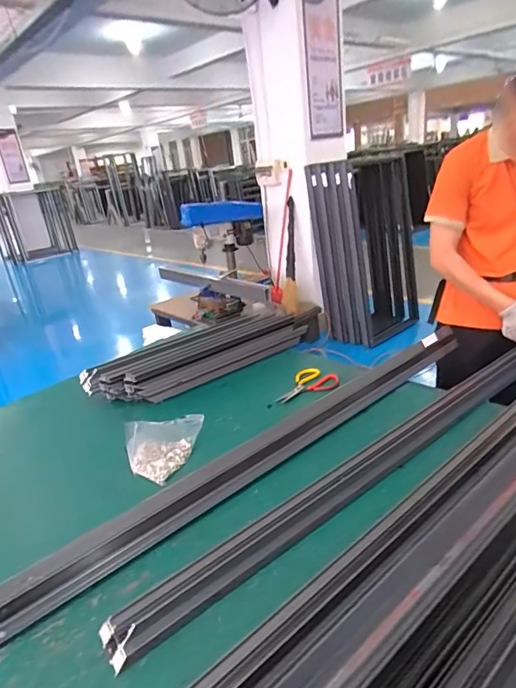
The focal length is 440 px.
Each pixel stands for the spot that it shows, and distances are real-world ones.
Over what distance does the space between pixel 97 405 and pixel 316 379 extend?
2.140 ft

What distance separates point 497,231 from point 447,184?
207 mm

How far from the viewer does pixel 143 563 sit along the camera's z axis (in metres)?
0.778

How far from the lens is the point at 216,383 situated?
1.396 meters

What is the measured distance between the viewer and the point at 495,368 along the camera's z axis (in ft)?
3.987

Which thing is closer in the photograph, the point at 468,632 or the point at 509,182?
the point at 468,632

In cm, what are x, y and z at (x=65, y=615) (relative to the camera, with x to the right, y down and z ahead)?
(-31.0, 43.7, 70.8)

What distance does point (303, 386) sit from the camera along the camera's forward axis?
1.292m

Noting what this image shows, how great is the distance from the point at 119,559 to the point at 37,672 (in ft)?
0.605

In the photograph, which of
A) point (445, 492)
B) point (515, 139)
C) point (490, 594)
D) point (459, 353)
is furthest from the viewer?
point (459, 353)

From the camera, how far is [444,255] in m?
1.410

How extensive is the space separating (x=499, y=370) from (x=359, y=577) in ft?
2.572

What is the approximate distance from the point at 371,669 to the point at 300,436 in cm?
53.1

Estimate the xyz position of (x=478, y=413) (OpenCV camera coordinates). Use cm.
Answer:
(54.4, 17.1, 108.3)

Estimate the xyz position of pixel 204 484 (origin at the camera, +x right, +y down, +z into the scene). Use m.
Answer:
(-0.107, 0.282, 0.878)

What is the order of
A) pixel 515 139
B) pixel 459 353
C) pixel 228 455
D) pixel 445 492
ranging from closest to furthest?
pixel 445 492, pixel 228 455, pixel 515 139, pixel 459 353

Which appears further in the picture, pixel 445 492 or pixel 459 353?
pixel 459 353

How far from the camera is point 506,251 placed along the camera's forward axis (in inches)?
53.04

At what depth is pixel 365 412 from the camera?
114.5 cm

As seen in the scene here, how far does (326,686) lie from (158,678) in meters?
0.256

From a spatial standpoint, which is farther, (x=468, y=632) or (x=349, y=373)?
(x=349, y=373)

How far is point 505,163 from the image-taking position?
125.7cm

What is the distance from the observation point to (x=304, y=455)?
39.21 inches
